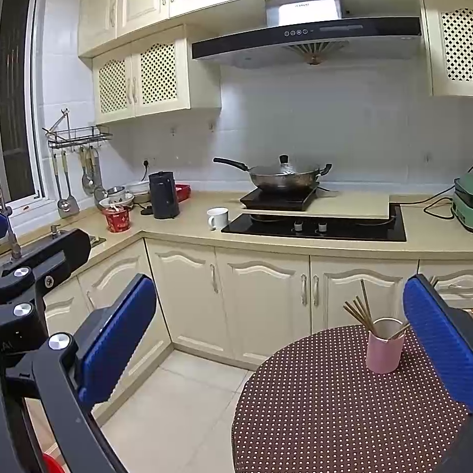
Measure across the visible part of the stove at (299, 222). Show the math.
Real size ≈ 76.2 cm
Opposite edges: (230, 222), (403, 222)
Size in pixels = 403 − 230 = 173 px
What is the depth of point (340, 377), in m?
0.594
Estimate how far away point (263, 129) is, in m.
1.667
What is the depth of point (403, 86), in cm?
137.7
